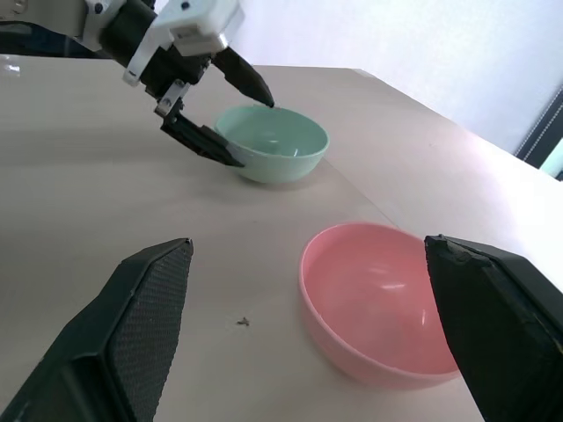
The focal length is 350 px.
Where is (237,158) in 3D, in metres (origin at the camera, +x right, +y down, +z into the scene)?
(-0.040, -0.051, 0.342)

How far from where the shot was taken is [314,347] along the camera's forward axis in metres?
0.240

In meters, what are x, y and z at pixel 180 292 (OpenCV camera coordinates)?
(-0.026, 0.022, 0.092)

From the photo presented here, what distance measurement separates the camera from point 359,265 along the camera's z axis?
0.937 ft

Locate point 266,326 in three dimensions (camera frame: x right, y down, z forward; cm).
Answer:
(-0.8, 8.3, 24.7)

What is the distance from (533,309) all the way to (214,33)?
220 mm

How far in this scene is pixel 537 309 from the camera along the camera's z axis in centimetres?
6.1

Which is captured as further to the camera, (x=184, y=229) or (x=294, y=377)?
(x=184, y=229)

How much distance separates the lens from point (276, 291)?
0.274 m

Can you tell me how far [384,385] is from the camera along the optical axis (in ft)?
0.671

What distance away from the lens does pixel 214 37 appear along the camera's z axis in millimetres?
220

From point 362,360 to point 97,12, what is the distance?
0.962 ft

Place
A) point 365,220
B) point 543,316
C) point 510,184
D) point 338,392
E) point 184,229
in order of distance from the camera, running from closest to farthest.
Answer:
point 543,316
point 338,392
point 184,229
point 365,220
point 510,184

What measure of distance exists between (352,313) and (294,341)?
0.053 m

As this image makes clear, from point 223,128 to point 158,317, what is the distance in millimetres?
321

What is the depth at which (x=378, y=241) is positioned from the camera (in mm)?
282

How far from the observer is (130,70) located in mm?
256

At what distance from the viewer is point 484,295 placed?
72mm

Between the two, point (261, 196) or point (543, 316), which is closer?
point (543, 316)

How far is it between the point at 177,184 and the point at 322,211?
0.153m

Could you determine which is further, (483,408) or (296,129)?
(296,129)

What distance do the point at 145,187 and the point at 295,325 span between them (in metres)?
0.195

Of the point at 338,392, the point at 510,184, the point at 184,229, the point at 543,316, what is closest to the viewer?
the point at 543,316
